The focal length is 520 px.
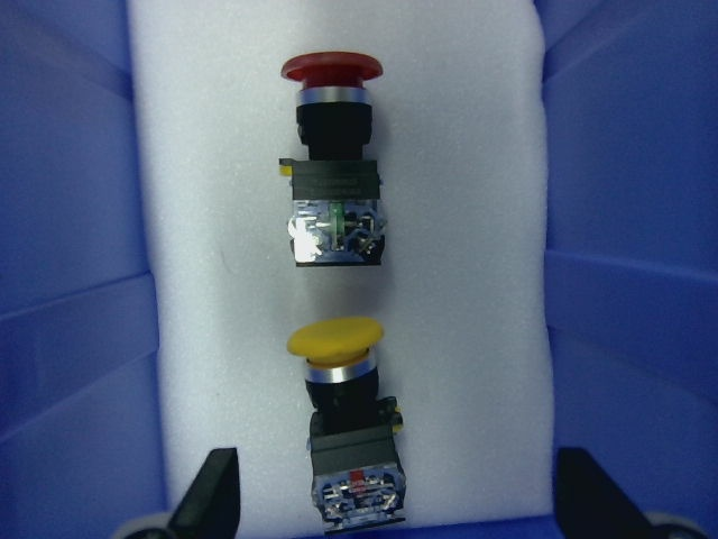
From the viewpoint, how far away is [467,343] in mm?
229

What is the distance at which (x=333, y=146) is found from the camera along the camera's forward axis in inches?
7.64

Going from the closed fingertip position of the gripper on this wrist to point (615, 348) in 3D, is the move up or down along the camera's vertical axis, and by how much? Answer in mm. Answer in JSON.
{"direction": "up", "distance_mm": 32}

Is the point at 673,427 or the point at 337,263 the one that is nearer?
the point at 673,427

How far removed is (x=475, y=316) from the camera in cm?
22.8

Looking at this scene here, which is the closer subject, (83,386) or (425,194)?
(83,386)

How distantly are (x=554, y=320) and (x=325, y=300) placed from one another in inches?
3.83

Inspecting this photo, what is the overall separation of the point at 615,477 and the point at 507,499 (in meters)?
0.07

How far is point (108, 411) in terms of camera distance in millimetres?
183

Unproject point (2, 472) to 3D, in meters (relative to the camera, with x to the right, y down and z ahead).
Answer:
(-0.089, 0.050, 0.129)

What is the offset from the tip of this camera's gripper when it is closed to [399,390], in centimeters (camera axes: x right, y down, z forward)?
(0.4, -0.5, 7.1)

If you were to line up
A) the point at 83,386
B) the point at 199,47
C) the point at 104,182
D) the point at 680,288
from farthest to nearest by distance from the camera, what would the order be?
1. the point at 199,47
2. the point at 104,182
3. the point at 83,386
4. the point at 680,288

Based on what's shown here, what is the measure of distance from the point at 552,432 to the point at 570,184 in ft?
0.36

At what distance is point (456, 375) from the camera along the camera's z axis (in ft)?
0.76

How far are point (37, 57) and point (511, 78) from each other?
17.3 centimetres

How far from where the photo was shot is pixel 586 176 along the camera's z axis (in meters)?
0.19

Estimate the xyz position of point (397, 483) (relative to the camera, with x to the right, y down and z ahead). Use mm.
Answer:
(14, 83, 204)

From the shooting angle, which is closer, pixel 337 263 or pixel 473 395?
pixel 337 263

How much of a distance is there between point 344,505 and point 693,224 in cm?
15.5

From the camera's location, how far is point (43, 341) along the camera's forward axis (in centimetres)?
14.7

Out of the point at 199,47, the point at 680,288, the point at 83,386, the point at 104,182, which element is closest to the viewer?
the point at 680,288

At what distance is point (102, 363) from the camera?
179 mm

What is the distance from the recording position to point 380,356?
0.23m

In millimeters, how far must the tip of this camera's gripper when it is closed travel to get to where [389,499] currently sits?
54

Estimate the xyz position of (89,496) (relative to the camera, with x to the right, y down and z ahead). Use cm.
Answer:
(-8.8, 7.3, 16.8)

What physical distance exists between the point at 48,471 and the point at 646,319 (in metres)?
0.18

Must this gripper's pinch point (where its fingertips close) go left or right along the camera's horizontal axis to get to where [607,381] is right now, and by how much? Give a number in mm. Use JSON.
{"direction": "right", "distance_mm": 74}
